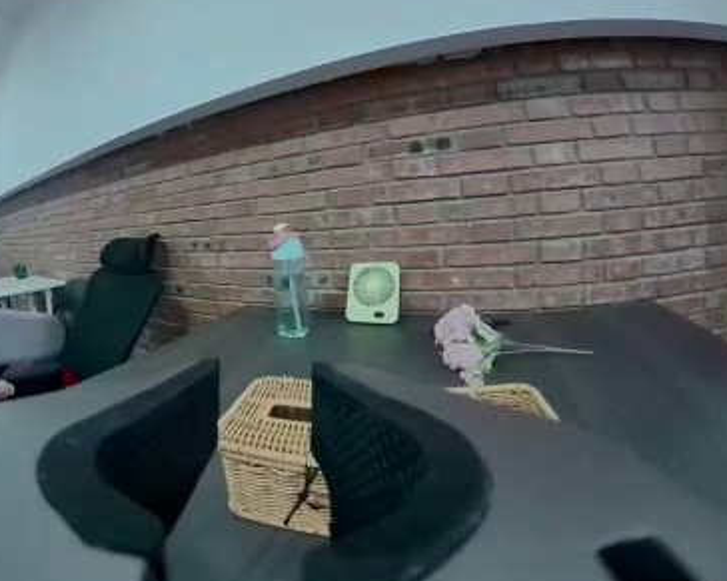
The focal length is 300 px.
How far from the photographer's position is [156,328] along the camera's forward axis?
1.142 metres

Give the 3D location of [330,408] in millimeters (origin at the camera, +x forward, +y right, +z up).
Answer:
(103, -10, -40)

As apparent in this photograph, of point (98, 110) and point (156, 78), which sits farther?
point (98, 110)

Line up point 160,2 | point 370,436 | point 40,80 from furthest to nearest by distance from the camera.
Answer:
point 40,80, point 160,2, point 370,436

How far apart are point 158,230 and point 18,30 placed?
8.831ft

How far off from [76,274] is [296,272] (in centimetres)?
157.4

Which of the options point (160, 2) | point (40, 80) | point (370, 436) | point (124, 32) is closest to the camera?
point (370, 436)

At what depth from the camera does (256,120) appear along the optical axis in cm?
82.3

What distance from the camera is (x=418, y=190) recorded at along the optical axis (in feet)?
2.605

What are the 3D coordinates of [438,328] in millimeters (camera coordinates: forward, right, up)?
(655, 154, -79)

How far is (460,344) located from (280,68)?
77.7cm

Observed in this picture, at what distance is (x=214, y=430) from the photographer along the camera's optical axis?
9.7 cm

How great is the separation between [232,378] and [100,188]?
1.336m

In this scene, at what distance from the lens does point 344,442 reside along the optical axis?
9.6 cm

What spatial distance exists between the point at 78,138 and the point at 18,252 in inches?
68.75

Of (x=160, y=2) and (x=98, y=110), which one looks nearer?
(x=160, y=2)

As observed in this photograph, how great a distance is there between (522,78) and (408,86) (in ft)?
1.000

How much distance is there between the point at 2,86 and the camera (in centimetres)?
97.4

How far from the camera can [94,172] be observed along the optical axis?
3.423 ft

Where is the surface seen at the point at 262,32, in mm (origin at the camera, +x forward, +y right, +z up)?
(616, -242, 718)

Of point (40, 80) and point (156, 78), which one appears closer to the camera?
point (156, 78)

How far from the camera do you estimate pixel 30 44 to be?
0.798 m

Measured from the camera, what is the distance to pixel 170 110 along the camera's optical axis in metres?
0.734
